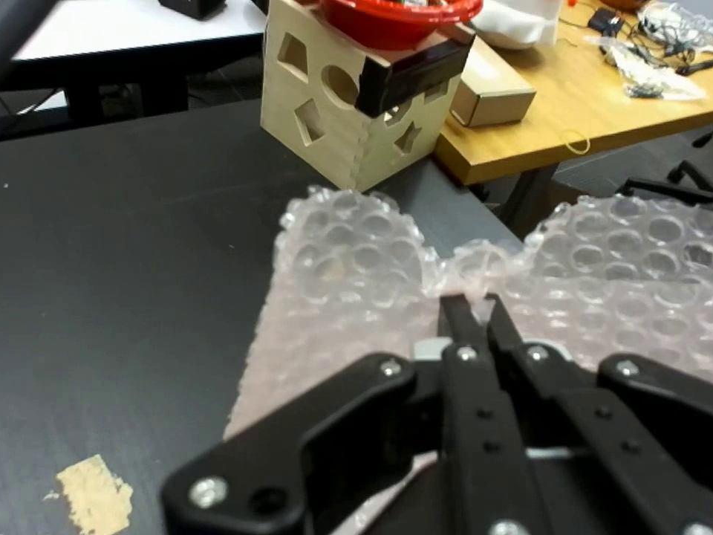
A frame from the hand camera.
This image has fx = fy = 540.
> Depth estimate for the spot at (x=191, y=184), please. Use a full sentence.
Along the camera's viewing axis, the spot at (x=191, y=184) is 50.8 cm out.
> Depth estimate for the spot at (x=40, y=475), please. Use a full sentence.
Along the camera's viewing axis, the spot at (x=40, y=475) is 31.9 cm out.
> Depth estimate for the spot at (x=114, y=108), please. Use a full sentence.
Along the camera's viewing axis, the spot at (x=114, y=108) is 115.0 cm out.
